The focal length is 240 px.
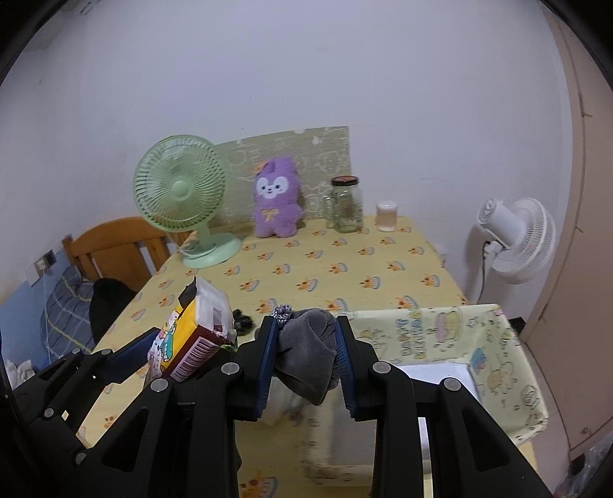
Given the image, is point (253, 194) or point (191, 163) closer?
point (191, 163)

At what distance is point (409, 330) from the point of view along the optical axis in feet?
0.75

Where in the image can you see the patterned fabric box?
(510, 368)

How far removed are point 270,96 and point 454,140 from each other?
572 millimetres

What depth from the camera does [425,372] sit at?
0.24 metres

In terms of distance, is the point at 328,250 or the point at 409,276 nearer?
the point at 409,276

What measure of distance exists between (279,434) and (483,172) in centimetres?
89.1

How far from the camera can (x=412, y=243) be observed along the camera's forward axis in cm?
53.0

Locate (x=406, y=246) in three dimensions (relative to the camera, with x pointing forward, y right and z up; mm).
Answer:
(523, 241, 42)

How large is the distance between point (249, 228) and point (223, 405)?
0.69 meters

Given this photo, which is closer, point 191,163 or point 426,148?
point 191,163

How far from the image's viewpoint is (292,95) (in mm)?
543

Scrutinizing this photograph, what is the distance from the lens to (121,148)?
61.3 centimetres

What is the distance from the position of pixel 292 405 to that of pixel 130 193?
3.039 feet

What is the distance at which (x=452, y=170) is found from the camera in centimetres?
60.6

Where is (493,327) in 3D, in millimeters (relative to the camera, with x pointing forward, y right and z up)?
(192, 208, -70)

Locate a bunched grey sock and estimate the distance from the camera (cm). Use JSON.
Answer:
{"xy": [308, 353], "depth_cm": 10.9}

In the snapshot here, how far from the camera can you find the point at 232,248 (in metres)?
0.61

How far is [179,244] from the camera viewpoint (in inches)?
30.28
